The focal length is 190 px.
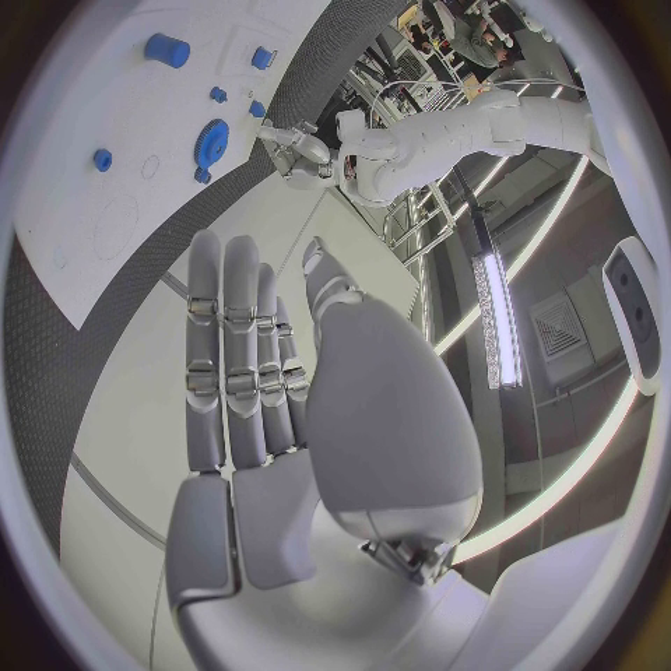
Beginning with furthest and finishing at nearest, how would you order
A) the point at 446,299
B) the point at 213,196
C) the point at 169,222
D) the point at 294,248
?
the point at 446,299, the point at 294,248, the point at 213,196, the point at 169,222

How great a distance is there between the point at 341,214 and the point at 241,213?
661 millimetres

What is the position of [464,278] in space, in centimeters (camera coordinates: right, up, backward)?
(192.4, 63.2, -222.5)

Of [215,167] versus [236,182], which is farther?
[236,182]

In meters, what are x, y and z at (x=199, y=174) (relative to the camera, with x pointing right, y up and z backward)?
(-0.185, 0.183, -0.194)

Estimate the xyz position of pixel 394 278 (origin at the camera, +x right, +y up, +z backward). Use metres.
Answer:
(0.489, 0.330, -1.325)

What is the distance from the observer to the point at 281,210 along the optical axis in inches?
43.90

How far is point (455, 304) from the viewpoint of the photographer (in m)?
2.259

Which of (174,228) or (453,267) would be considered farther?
(453,267)

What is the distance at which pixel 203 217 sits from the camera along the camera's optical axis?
0.310m

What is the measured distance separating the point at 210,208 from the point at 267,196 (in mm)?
893

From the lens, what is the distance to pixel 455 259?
99.00 inches

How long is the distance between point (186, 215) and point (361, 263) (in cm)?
114.3

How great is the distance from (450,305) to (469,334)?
0.510 meters

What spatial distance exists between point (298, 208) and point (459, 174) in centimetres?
97.4

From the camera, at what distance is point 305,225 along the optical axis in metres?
1.191

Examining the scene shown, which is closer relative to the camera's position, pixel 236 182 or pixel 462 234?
pixel 236 182

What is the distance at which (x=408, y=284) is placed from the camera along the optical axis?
1.355 m

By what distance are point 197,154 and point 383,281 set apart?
1282 mm

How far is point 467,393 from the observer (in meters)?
1.734

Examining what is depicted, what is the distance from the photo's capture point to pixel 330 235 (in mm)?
1211

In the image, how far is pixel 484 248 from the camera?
49.8 centimetres

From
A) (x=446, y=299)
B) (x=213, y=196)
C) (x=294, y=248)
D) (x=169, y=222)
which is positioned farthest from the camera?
(x=446, y=299)
